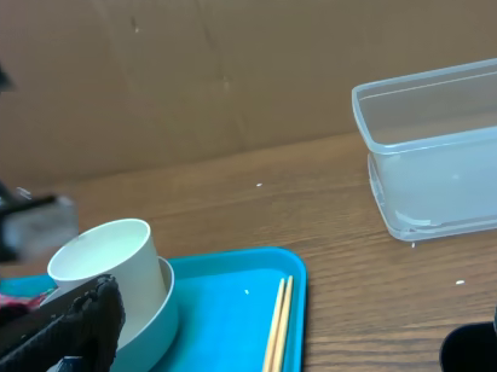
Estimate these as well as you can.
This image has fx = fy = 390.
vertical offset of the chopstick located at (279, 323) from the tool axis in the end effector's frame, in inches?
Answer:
7.2 in down
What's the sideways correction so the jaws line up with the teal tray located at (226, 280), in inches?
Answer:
3.1 in to the left
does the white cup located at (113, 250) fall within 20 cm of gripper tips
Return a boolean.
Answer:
False
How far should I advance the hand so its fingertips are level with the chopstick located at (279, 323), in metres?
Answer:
0.156 m
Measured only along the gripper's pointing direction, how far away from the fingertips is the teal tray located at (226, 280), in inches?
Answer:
8.6 in
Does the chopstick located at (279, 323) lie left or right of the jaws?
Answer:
Left
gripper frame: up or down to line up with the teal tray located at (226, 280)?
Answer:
Down
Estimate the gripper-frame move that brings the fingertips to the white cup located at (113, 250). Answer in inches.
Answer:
6.1 in to the left, 5.1 in down, 7.0 in forward
